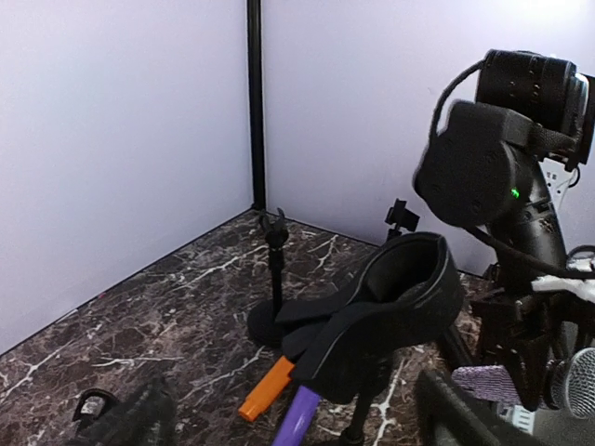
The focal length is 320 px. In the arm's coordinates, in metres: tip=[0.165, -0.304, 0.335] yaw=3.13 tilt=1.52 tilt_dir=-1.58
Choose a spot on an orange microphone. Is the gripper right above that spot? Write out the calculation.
Orange microphone: at (275, 380)
Where the gripper would land: below the image
Gap right in the image ≈ -0.029 m
Gap up in the image ≈ 0.217 m
Image right, in the arm's axes = (cos(yaw), sin(yaw)) = (cos(3.13), sin(3.13)) = (-1.000, 0.012)
Image up, in the arm's axes = (-sin(yaw), cos(yaw)) = (-0.012, -1.000)
Move = gap right × image right + gap up × image up = -0.029 × (-1.000, 0.012) + 0.217 × (-0.012, -1.000) = (0.026, -0.217) m
Goal = tip + move = (0.165, -0.304) + (0.026, -0.217) = (0.191, -0.521) m
Distance to move = √(0.026² + (-0.217)²) = 0.219 m
Lined up (within 0.02 m)? 0.219 ≥ 0.02, so no
